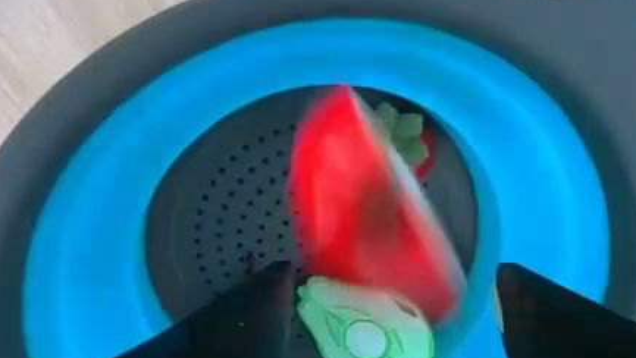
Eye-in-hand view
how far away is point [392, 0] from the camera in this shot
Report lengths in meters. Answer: ~0.103 m
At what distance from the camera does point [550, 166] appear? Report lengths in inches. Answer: ~5.9 in
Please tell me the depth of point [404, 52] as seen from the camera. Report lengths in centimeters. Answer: ~13.3 cm
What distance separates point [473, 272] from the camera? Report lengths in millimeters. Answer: ~207 mm
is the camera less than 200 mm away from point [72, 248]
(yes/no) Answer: Yes
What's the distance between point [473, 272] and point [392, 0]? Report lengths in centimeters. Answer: ~14.1 cm
